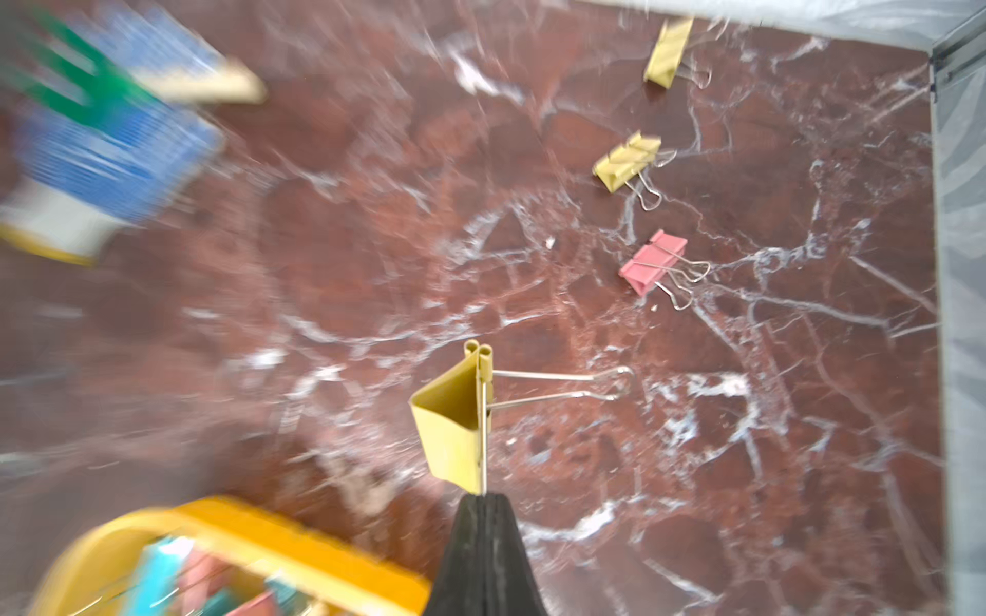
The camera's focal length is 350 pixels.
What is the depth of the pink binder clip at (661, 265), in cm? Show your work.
True span ≈ 6.0 cm
Edge pixels: (642, 247), (693, 297)
Span in pixels = √((693 - 642)² + (297 - 247)²) = 71 px
Distance from the camera = focal length × true span / span in pixels = 350 × 6.0 / 71 = 29.6 cm
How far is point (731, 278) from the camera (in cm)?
30.0
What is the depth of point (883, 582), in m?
0.267
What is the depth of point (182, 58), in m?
0.318
